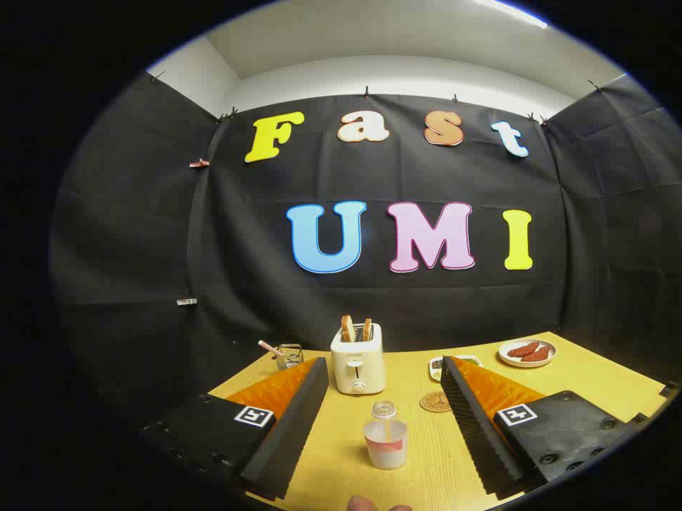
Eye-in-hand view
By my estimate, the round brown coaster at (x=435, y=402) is 0.40 metres from the camera.
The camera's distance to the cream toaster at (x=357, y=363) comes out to 0.46 metres.
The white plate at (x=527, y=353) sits 0.50 metres from the camera.
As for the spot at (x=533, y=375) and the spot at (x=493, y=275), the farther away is the spot at (x=493, y=275).
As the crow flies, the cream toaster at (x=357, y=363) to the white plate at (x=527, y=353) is 0.55 metres.
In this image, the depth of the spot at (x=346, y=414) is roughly 0.41 metres.
